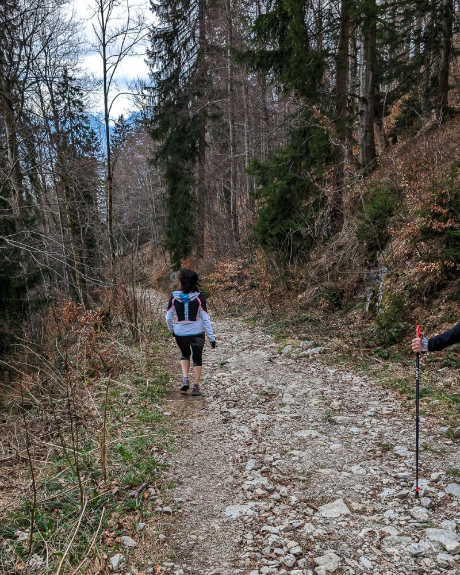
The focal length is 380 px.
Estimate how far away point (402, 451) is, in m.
3.955
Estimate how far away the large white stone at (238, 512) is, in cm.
334.6
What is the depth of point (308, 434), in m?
4.617
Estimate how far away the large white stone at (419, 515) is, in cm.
304.5
